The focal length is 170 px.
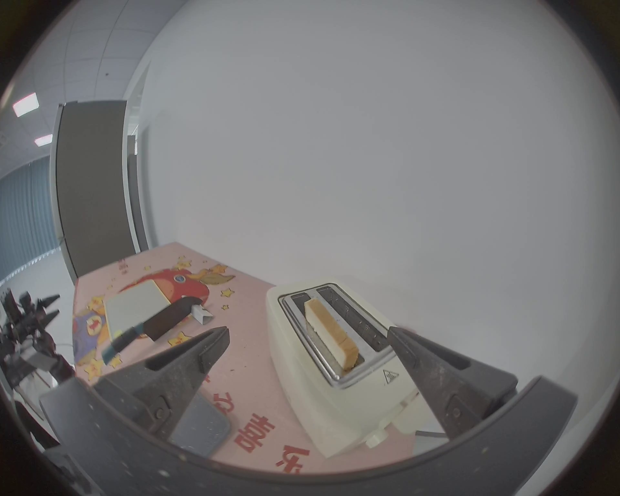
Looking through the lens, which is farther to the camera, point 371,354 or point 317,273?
point 317,273

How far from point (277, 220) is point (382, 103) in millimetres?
371

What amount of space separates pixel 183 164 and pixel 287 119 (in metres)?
0.458

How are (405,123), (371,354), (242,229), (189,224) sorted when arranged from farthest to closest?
(189,224), (242,229), (405,123), (371,354)

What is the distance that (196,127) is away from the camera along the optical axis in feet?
1.400

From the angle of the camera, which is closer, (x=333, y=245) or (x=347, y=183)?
(x=347, y=183)

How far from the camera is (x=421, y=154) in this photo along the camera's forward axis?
0.269 metres

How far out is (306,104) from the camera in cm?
31.0

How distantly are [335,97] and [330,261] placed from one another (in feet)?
1.269

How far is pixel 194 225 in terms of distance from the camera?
0.598m

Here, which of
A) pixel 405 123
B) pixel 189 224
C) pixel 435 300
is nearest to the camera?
pixel 405 123

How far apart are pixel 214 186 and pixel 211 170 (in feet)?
0.178

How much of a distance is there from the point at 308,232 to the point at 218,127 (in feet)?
1.410

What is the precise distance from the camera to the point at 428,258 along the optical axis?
331mm

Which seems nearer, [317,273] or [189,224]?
[317,273]

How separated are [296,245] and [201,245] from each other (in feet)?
1.461

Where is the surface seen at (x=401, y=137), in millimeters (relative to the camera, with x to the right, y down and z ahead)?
(184, -221, 271)

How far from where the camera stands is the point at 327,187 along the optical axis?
366 mm

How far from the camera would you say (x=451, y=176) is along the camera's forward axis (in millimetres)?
259

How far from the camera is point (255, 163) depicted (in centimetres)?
41.0

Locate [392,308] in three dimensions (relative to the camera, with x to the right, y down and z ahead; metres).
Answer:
(0.221, 0.160, 0.402)

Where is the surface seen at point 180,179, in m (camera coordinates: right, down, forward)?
(-0.517, -0.274, 0.538)

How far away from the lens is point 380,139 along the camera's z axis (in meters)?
0.289
